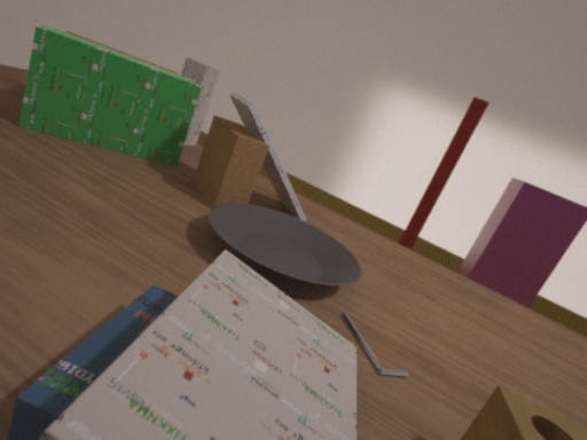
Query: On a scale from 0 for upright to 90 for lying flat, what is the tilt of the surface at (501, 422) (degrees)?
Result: 0
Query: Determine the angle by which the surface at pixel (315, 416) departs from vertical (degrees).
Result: 76
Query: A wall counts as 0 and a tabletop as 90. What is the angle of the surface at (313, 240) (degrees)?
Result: 57
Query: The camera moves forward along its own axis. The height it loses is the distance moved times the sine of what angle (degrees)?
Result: 17
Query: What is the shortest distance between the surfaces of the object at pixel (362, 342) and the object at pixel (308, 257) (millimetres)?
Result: 23
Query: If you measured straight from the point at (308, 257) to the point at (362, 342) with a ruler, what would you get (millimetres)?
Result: 135
